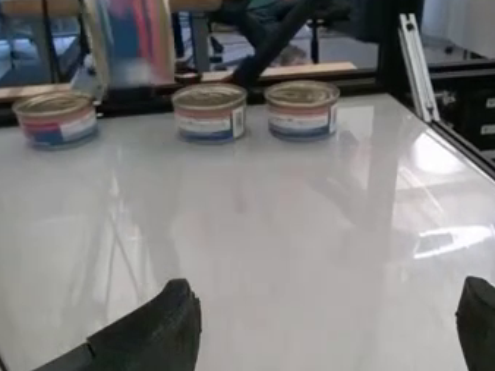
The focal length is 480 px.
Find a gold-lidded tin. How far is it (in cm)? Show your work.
Position in the image: (210, 106)
Edges: (175, 113), (245, 113)
Apparent size = 245 - 175 = 70 px
True size ≈ 7.7 cm
Distance from the camera = focal length · true size / apparent size = 480 · 7.7 / 70 = 52.8 cm
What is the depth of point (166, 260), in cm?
35.3
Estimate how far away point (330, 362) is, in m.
0.270
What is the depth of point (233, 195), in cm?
43.4
